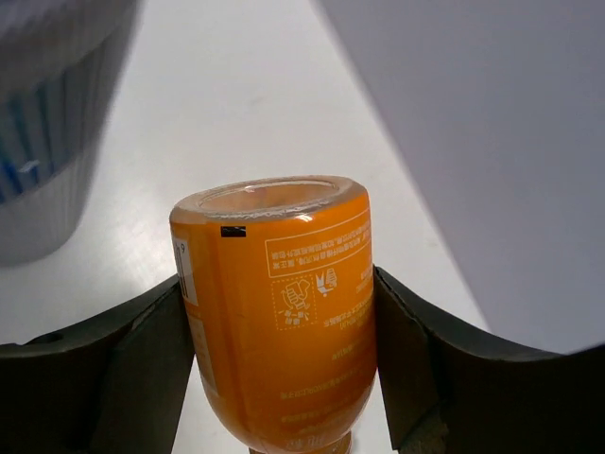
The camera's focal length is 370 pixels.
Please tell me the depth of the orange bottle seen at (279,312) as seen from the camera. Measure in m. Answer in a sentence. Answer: The distance from the camera to the orange bottle seen at (279,312) is 0.097 metres.
